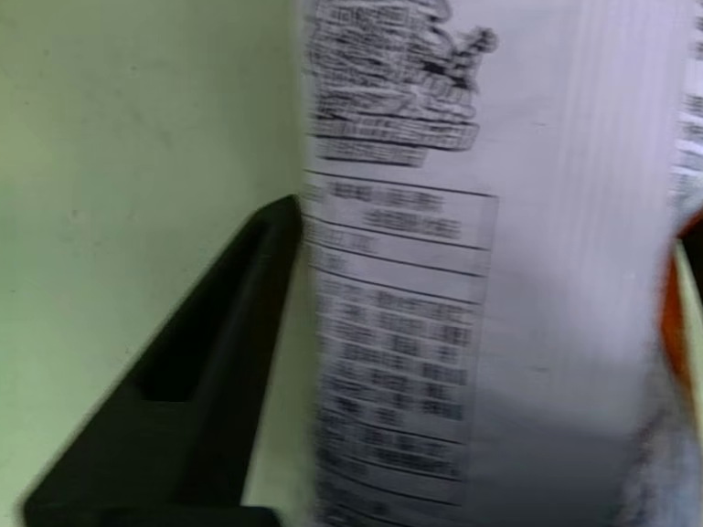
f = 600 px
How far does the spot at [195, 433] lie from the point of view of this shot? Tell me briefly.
I'd say 72 millimeters.
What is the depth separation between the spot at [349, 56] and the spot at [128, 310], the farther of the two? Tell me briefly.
About 67 millimeters.
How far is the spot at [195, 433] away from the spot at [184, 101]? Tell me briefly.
Roughly 73 millimeters.
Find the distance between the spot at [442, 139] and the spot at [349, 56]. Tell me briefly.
Roughly 15 millimeters in a straight line.
